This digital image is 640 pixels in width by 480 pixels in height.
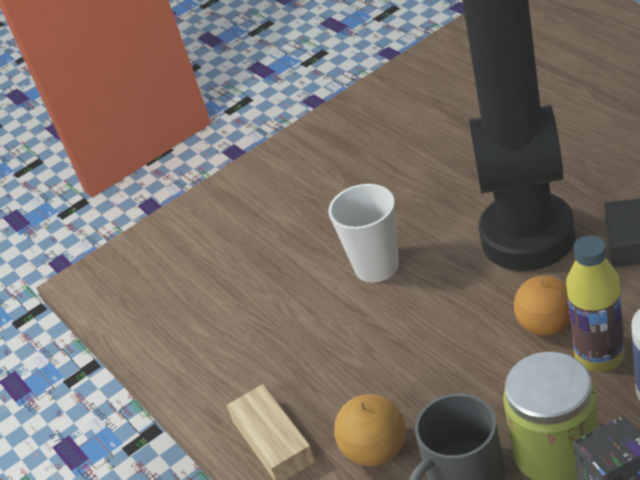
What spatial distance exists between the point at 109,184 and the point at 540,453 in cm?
176.6

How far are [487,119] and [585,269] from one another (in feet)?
0.673

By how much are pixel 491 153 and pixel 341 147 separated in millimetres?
376

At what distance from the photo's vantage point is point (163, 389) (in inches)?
54.11

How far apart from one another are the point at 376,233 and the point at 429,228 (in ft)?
0.430

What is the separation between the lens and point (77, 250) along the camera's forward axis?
258.9 centimetres

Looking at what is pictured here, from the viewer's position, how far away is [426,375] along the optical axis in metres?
1.304

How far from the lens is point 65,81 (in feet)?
8.329

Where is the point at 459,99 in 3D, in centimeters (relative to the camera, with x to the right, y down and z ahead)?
(19.3, -19.4, 165.8)

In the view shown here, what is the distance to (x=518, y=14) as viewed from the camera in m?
1.182

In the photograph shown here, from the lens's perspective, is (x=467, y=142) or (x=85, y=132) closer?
(x=467, y=142)

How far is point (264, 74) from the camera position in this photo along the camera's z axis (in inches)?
115.63

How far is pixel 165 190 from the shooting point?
2.679m

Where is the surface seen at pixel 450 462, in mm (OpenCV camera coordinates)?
(123, 209, 1128)

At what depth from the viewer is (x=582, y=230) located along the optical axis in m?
1.417

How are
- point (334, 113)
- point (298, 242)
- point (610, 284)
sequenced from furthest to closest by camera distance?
point (334, 113)
point (298, 242)
point (610, 284)

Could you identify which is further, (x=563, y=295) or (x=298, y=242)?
(x=298, y=242)
